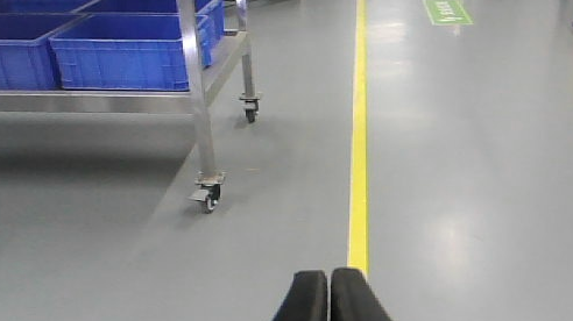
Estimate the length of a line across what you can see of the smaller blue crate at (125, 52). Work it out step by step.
Actual size ≈ 39.6 cm
Opposite edges: (55, 52), (182, 52)
Size in the image = 182 − 55 = 127 px
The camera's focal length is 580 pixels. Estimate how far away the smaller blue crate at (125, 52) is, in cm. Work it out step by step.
Depth = focal length × actual size / size in the image = 580 × 39.6 / 127 = 180.9 cm
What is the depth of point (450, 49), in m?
3.342
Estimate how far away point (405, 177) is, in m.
2.032
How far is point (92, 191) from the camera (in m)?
2.014
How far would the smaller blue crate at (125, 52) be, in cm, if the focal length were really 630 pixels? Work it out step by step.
Depth = focal length × actual size / size in the image = 630 × 39.6 / 127 = 196.4 cm
